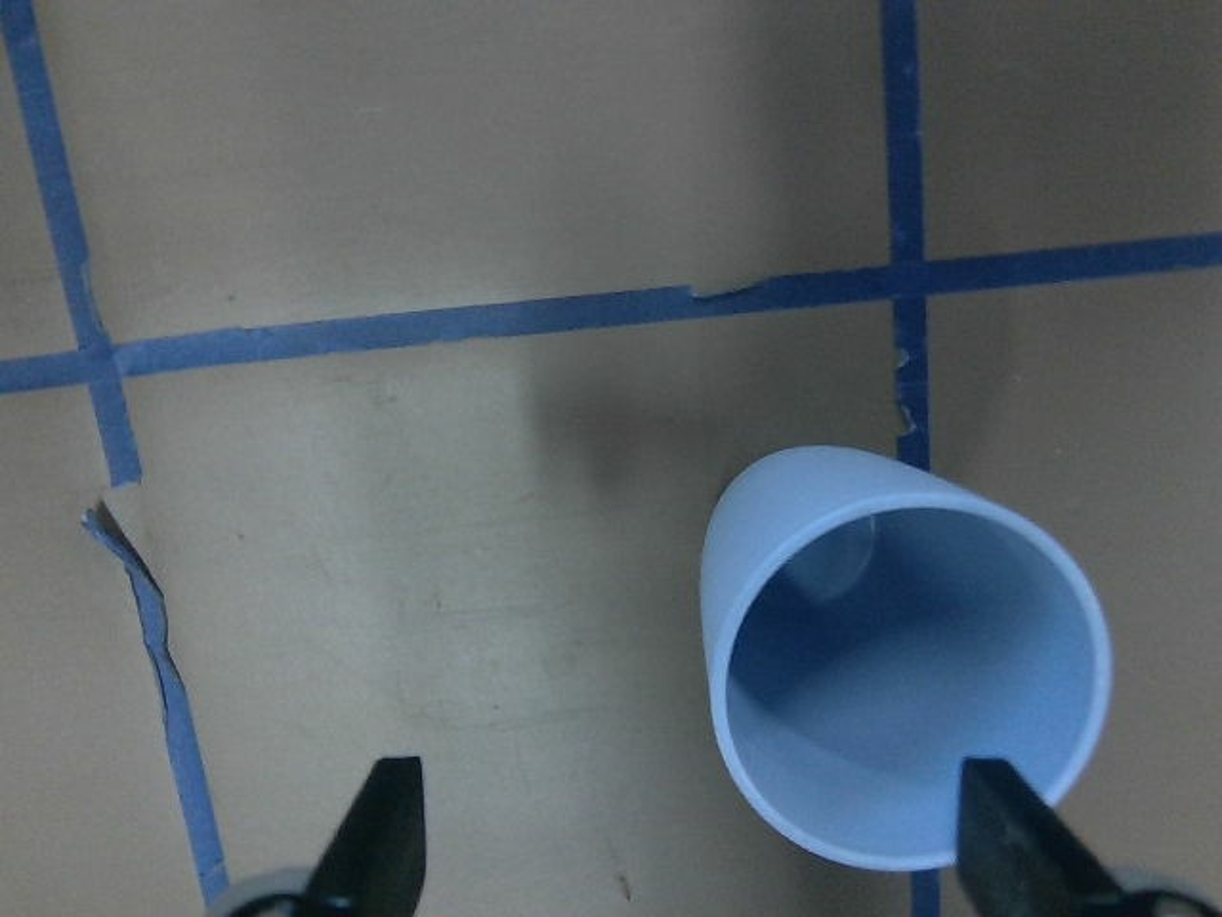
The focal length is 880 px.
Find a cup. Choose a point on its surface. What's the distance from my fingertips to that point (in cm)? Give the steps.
Where the fingertips would meet: at (684, 779), depth ≈ 16.0 cm
Cup: at (902, 629), depth ≈ 25.2 cm
Forward = object depth - fingertip depth = 25.2 - 16.0 = 9.2 cm
Right of the fingertips ≈ 6.9 cm
Down from the fingertips ≈ -0.9 cm
Total distance = √(forward² + right² + down²) = √(9.2² + 6.9² + (-0.9)²) = 11.5 cm
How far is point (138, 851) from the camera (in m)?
0.296
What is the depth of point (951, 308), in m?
0.260
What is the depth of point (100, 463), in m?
0.266
